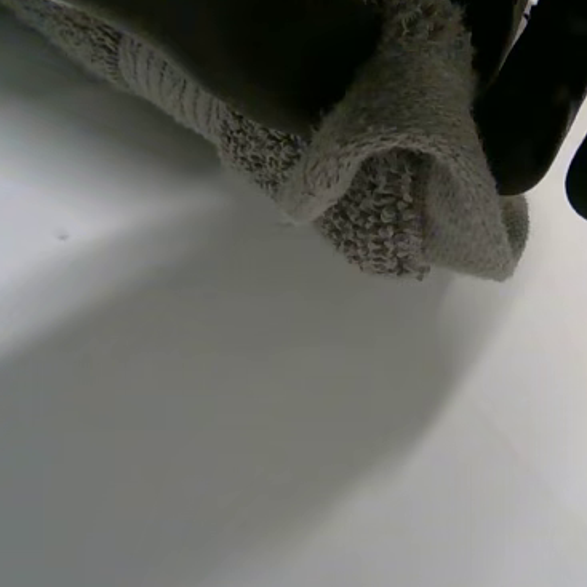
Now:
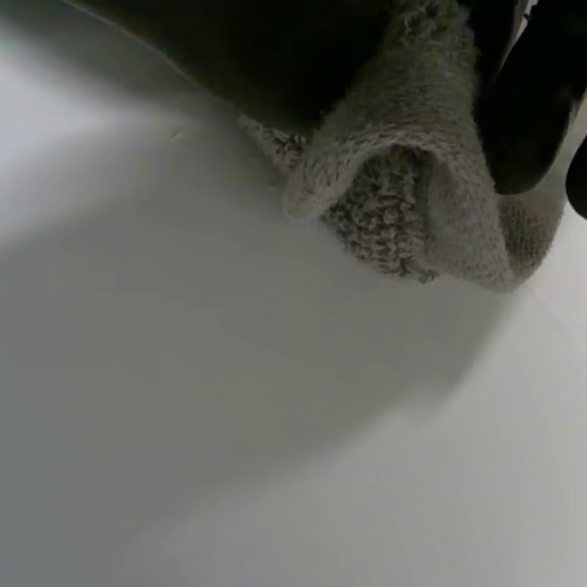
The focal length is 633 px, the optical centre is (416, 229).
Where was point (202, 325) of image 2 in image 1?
[90, 417]
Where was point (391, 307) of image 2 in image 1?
[280, 378]
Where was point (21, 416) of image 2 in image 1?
out of view
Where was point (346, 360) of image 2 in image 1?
[235, 435]
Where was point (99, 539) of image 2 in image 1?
out of view
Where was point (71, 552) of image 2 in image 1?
out of view
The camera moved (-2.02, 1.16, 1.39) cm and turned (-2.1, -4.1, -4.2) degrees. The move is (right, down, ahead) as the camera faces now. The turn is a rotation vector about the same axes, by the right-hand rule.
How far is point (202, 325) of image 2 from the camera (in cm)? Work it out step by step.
In image 1: (90, 417)
Lens distortion: small
With the camera's turn undone = (90, 417) rotated by (2.1, 4.1, 4.2) degrees = (137, 365)
Shift in x = 137 - 202 = -65 px
Pixels from centre = 137 - 416 = -279 px
Depth = (focal length * move right - pixels from centre * move ahead) / shift = (633 * (-2.02) - (-279) * 1.39) / (-65) = (-1278.66 - (-387.81)) / (-65) = -890.85 / (-65) = 13.7 cm
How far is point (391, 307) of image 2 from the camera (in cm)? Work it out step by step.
In image 1: (280, 378)
Lens distortion: small
With the camera's turn undone = (280, 378) rotated by (2.1, 4.1, 4.2) degrees = (318, 343)
Shift in x = 318 - 391 = -73 px
Pixels from centre = 318 - 416 = -98 px
Depth = (focal length * move right - pixels from centre * move ahead) / shift = (633 * (-2.02) - (-98) * 1.39) / (-73) = (-1278.66 - (-136.22)) / (-73) = -1142.44 / (-73) = 15.6 cm
